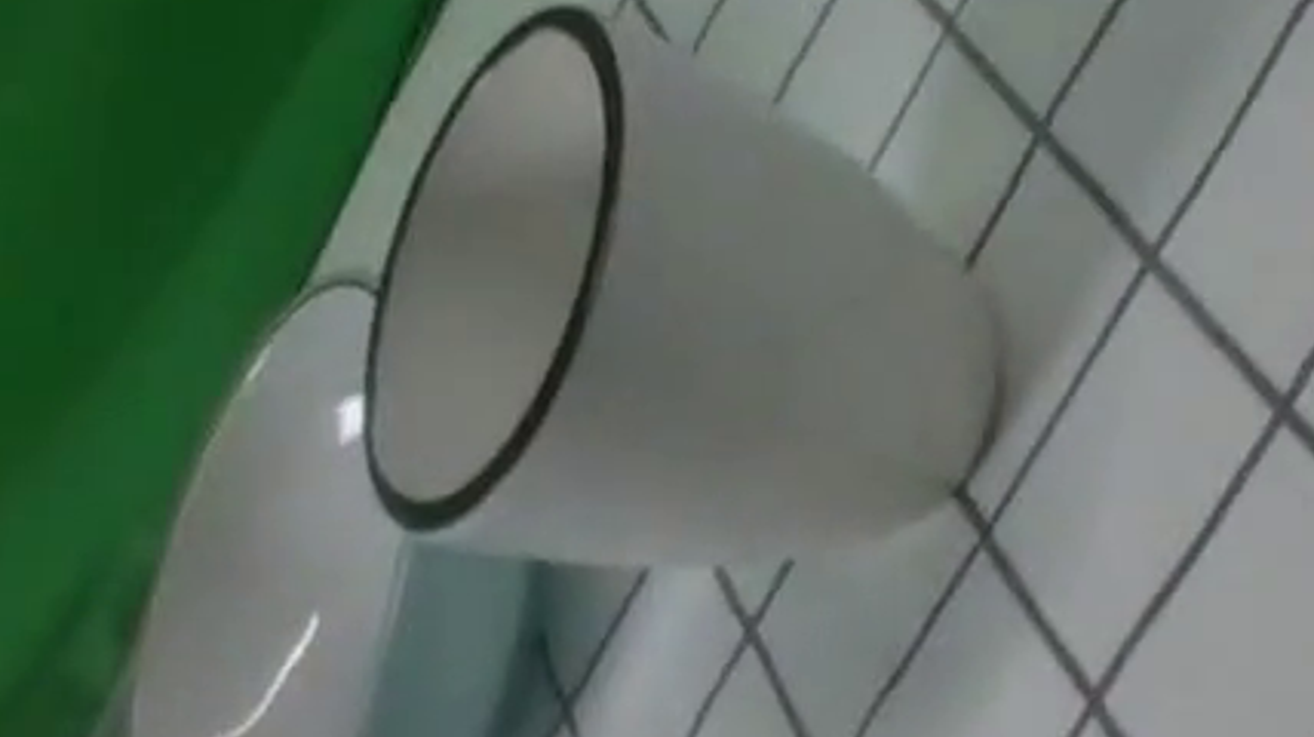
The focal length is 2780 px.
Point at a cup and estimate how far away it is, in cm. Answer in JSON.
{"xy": [676, 327], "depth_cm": 36.1}
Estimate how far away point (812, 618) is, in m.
0.43
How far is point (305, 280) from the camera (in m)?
0.68
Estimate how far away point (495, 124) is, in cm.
41.3
